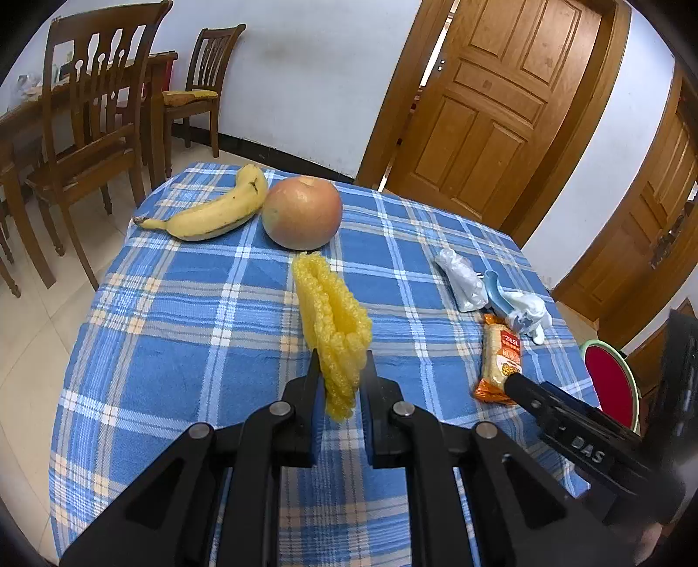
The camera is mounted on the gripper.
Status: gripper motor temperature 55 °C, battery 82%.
closer to camera: the blue checked tablecloth near x=196, y=331 or the apple near x=302, y=213? blue checked tablecloth
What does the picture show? A black gripper holds a bumpy yellow piece over a table with fruit, a snack packet and crumpled white items, in a room with wooden chairs and doors.
Is the surface at x=389, y=269 at a shallower depth than the banana near x=213, y=211? Reply YES or NO. NO.
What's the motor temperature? 55 °C
How far is it from the surface at x=190, y=182 over to the apple near x=302, y=213 in cm? Number only. 18.4
What is the distance between the banana near x=213, y=211 and the blue checked tablecloth near x=196, y=331, measured point to point in cm? Number only. 10.3
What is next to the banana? A round reddish fruit, like an apple.
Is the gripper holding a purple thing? No, it's yellow.
